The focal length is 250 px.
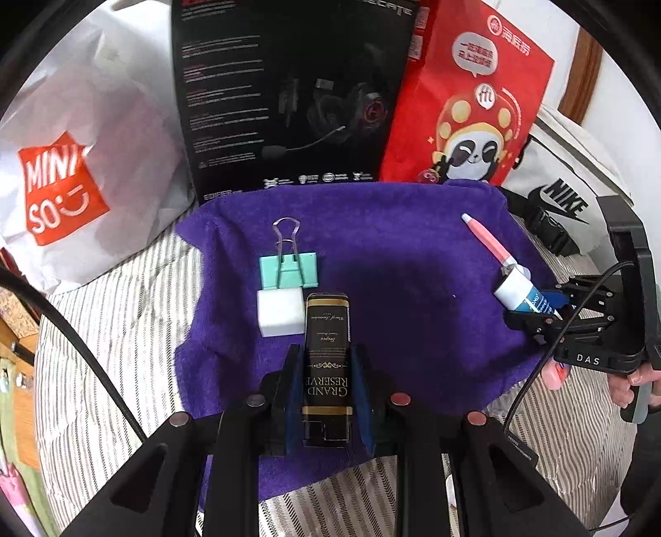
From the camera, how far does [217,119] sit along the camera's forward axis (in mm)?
169

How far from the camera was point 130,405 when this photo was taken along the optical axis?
0.428 ft

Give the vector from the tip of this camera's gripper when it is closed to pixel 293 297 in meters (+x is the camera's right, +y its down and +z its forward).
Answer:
(-0.020, -0.028, 0.029)

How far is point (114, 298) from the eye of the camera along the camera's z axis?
6.88 inches

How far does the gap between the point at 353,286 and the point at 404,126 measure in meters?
0.179

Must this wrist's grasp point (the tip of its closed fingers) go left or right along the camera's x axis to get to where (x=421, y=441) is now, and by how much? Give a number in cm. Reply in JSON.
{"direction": "right", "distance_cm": 2.7}

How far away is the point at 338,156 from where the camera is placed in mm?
241

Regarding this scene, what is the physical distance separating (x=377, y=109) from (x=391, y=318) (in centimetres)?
20.1

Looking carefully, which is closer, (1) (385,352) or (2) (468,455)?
(2) (468,455)

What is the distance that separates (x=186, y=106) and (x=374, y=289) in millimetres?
223

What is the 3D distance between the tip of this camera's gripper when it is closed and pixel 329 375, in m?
0.020

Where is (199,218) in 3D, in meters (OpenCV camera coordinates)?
(-0.104, -0.056, 0.184)

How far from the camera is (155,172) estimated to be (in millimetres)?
168

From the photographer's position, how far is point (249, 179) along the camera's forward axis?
0.762 ft

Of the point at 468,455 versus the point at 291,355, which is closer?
the point at 468,455

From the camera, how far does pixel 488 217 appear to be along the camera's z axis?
0.263 metres

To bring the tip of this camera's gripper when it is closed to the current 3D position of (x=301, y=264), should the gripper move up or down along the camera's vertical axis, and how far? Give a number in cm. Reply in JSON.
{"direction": "up", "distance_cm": 5.1}

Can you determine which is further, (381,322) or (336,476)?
(381,322)

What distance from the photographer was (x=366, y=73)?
16.7cm

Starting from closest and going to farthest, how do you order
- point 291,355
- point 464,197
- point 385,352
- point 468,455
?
1. point 468,455
2. point 291,355
3. point 385,352
4. point 464,197

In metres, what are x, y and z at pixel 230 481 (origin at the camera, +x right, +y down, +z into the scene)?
(-0.023, 0.046, 0.044)

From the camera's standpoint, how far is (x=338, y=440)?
0.325 ft

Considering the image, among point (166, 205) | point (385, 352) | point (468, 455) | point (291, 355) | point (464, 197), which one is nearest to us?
point (468, 455)

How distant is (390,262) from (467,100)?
0.687ft

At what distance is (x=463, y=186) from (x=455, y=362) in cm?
21.9

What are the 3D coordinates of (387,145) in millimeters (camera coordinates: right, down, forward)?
(67, -156, 243)

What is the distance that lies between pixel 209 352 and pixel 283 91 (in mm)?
209
